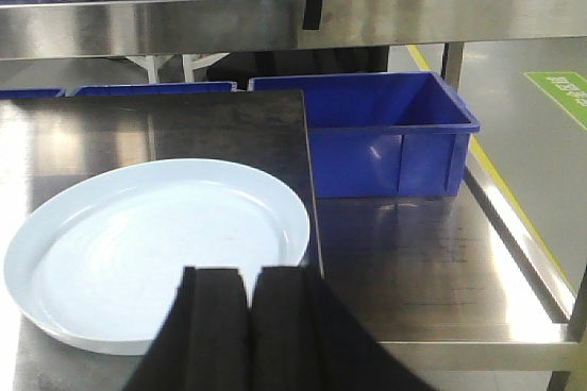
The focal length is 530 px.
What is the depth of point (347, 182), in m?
1.101
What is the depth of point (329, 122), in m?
1.223
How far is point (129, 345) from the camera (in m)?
0.266
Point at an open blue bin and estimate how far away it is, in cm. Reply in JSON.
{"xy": [385, 136], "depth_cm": 104.9}
